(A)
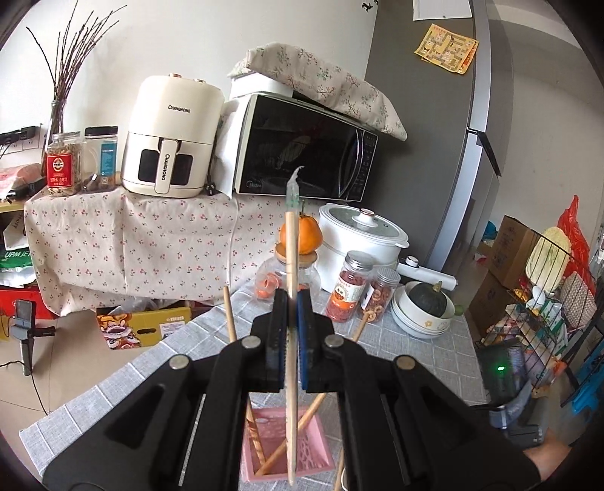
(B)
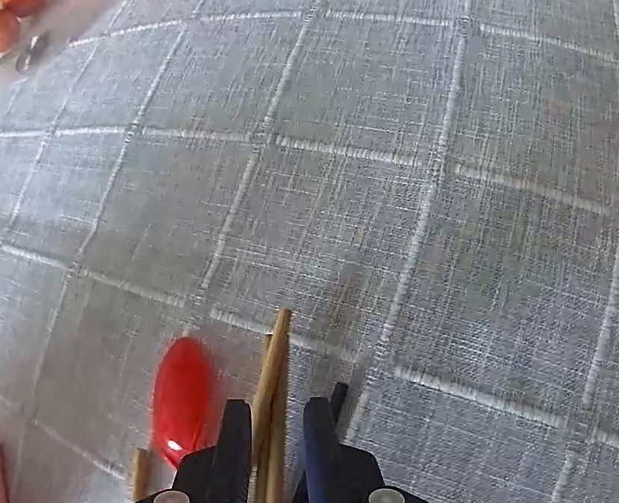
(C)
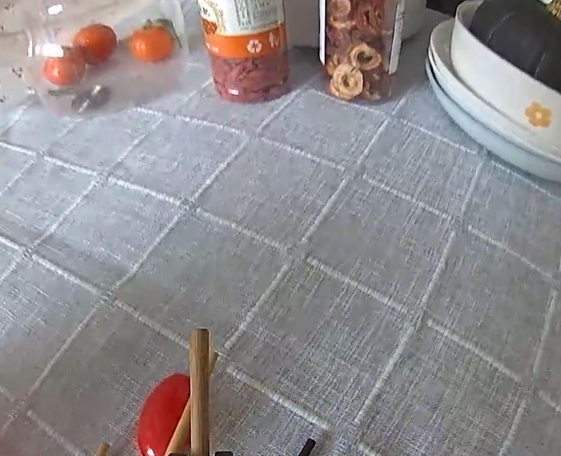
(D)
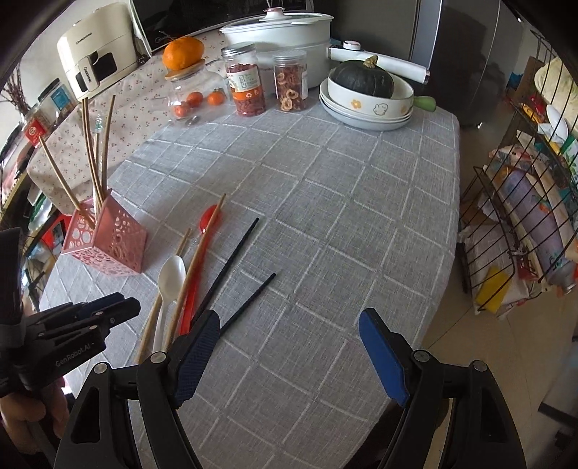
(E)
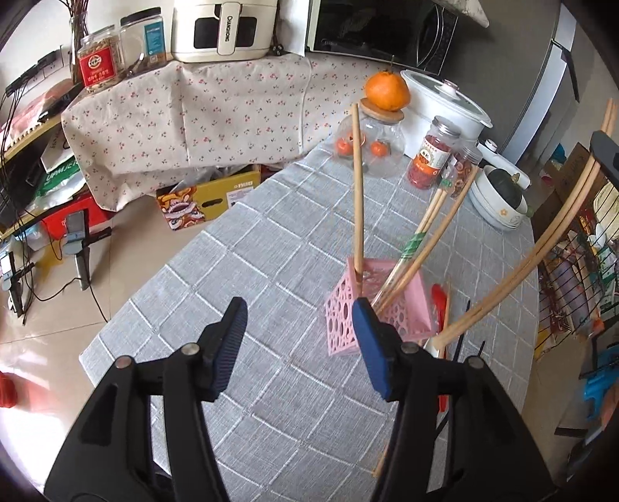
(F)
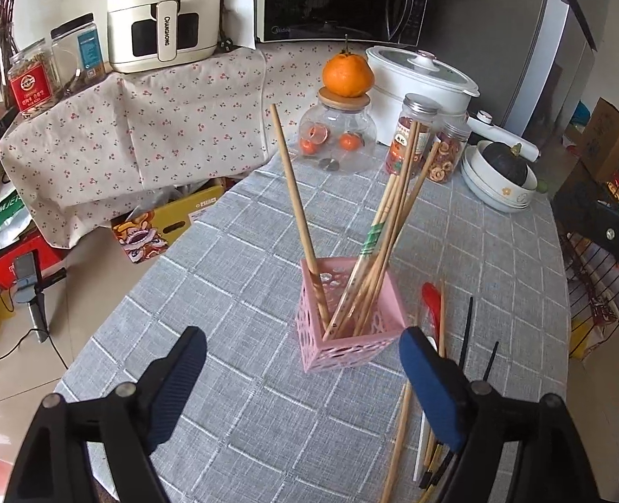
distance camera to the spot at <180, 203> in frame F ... 57 cm
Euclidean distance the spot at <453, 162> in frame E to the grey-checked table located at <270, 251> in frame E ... 39 cm
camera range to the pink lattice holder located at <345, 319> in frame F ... 25 cm
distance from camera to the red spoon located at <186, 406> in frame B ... 15 cm
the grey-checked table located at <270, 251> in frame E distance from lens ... 31 cm
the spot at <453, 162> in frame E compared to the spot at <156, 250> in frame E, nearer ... the spot at <453, 162> in frame E
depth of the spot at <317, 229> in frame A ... 42 cm
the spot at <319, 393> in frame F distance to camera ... 26 cm
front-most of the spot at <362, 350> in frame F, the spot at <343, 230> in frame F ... the spot at <362, 350> in frame F
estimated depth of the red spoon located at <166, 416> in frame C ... 17 cm
